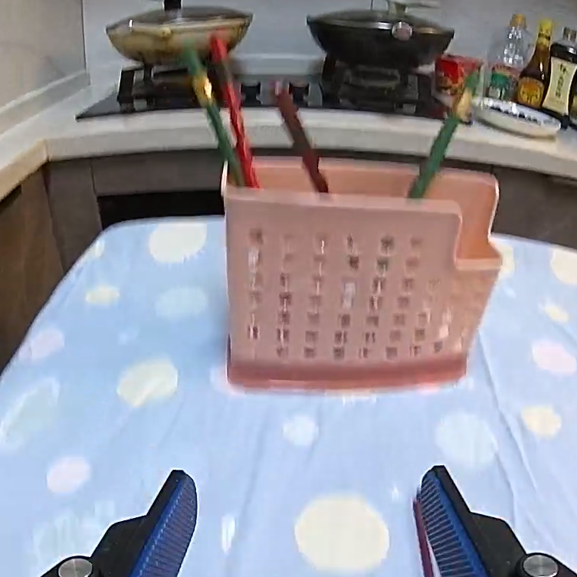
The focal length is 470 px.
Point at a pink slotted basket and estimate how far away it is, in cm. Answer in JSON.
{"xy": [358, 284], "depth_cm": 28.3}
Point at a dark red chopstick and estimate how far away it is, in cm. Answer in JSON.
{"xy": [218, 43], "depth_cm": 25.1}
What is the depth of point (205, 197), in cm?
78.3
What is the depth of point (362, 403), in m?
0.331
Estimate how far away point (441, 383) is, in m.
0.350
